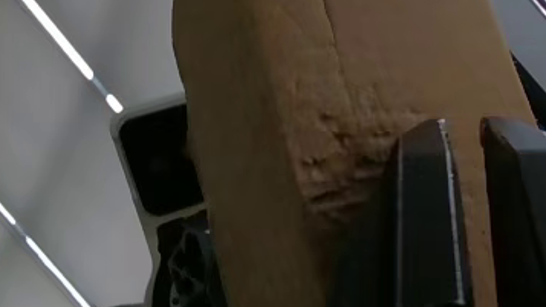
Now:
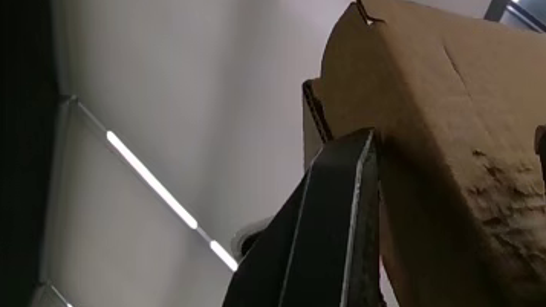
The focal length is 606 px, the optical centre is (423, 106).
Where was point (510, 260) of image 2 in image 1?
on the gripper
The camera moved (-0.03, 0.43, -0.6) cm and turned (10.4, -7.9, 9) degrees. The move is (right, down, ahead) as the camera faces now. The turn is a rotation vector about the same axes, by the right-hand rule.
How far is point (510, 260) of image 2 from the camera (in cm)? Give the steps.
Match in image 1: it moves with the camera, so can't triangulate
Estimated depth ≈ 8.8 cm
